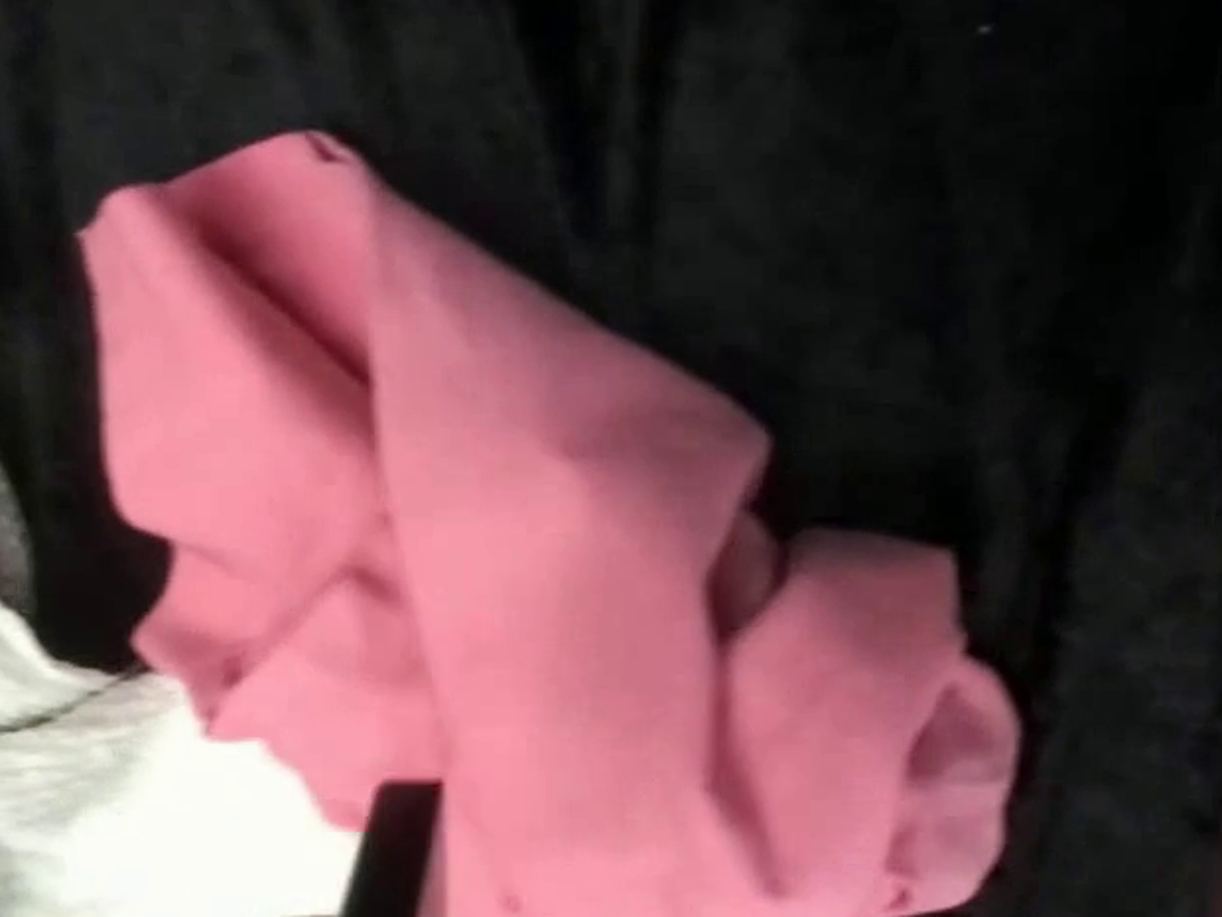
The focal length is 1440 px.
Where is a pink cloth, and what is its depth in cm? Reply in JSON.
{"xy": [491, 610], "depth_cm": 24.5}
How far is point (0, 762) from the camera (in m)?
0.307
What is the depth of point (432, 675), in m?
0.253
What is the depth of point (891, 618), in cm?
25.0
